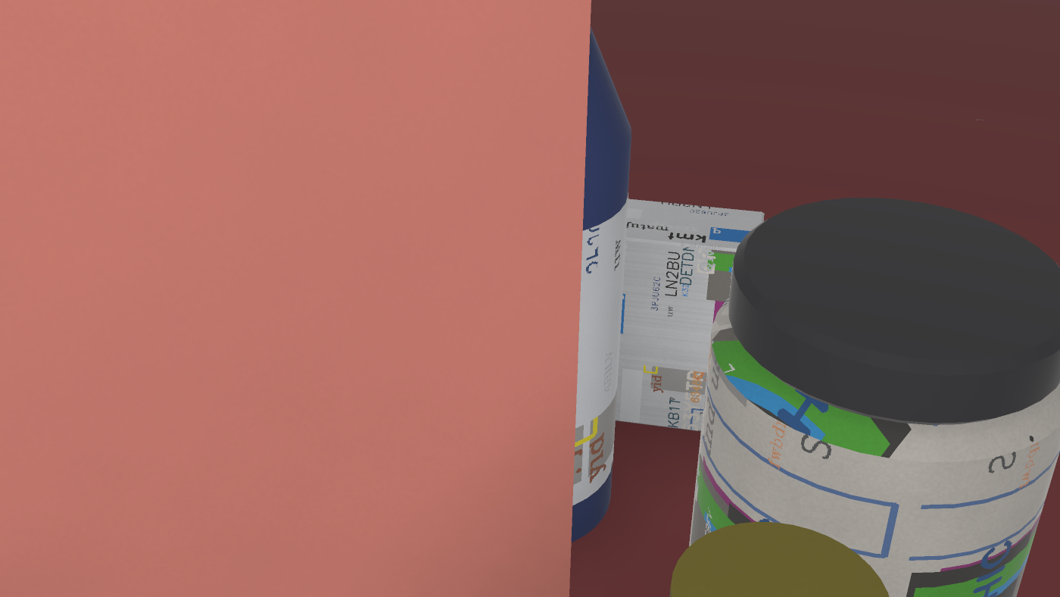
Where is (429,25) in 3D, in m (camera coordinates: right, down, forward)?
(-0.013, -0.036, 0.162)

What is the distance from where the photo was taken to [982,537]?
0.813 feet

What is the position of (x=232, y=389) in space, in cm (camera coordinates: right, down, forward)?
(-4.3, 1.3, 17.9)

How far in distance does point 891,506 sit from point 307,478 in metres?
0.117

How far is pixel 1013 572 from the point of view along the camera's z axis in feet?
0.864

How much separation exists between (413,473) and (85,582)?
0.171 ft

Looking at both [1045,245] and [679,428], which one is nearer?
[679,428]

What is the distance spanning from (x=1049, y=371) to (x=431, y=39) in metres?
0.143

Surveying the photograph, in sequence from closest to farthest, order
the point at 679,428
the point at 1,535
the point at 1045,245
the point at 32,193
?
the point at 32,193 → the point at 1,535 → the point at 679,428 → the point at 1045,245

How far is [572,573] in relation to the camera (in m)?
0.366

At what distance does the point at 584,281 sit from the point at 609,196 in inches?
0.94

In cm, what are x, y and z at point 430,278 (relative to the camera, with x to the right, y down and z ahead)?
(-1.5, -0.3, 18.2)

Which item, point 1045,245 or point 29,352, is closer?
point 29,352

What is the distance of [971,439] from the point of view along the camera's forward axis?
23.6 centimetres

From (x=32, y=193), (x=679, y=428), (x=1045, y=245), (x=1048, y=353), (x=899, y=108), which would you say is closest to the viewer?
(x=32, y=193)

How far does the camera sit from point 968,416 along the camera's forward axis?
0.233 m

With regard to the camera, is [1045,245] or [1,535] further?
[1045,245]

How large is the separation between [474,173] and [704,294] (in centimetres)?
23.0

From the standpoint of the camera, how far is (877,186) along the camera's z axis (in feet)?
1.928

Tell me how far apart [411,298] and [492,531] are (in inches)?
2.02

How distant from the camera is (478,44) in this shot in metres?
0.166

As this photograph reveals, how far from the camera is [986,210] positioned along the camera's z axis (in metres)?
0.567

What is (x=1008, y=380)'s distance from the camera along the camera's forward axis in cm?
23.1
